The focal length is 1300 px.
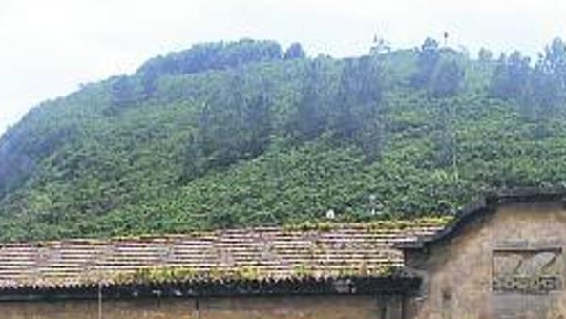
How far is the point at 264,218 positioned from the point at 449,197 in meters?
12.5

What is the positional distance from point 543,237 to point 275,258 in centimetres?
571

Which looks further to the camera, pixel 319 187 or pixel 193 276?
pixel 319 187

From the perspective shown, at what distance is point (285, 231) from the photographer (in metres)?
26.8

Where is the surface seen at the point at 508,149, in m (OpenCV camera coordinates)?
(12.48, -0.56, 72.84)

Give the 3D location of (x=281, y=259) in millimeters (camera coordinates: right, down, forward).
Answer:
(-38, 1944, 25453)

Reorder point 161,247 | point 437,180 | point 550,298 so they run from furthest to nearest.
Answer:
point 437,180, point 161,247, point 550,298

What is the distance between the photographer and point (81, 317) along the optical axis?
26.9 m

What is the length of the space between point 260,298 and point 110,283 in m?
3.36

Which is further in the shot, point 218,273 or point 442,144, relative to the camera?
point 442,144

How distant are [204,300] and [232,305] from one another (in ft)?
2.01

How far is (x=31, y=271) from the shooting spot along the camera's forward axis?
93.2 feet

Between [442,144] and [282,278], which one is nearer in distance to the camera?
[282,278]

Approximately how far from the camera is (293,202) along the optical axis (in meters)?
76.3

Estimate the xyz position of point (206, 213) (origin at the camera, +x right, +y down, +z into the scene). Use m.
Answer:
(-4.66, 3.29, 79.53)

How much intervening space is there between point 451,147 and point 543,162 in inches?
324

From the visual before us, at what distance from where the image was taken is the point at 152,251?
90.7ft

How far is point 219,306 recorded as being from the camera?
83.0 feet

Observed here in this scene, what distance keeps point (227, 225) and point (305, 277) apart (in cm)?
5230

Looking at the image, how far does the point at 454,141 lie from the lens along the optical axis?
76.9m

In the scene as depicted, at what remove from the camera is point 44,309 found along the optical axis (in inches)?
1077

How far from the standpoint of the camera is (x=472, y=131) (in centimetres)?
7792

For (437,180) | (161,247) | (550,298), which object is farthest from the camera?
(437,180)
